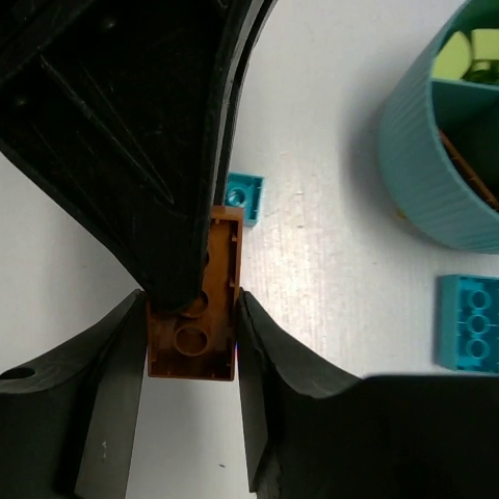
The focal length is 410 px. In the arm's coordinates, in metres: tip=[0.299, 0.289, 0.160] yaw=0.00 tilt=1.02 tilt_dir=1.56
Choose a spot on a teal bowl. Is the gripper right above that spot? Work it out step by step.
Teal bowl: pixel (444, 182)
Where the gripper would land: (193, 300)
Offset right in the image ≈ 0.129 m
Offset up in the image ≈ 0.064 m
Image right, in the arm's axes = (cos(yaw), sin(yaw)) = (cos(0.00), sin(0.00)) = (1.000, 0.000)
Image up, in the arm's axes = (-sin(yaw), cos(yaw)) = (0.000, 1.000)
Move = offset right × image right + offset up × image up = 0.129 × (1.000, 0.000) + 0.064 × (0.000, 1.000) = (0.129, 0.064) m
Target = tip + move = (0.299, 0.289) + (0.129, 0.064) = (0.428, 0.353) m
Distance to move = √(0.129² + 0.064²) = 0.144 m
Lined up (within 0.02 m)? 0.144 ≥ 0.02, so no
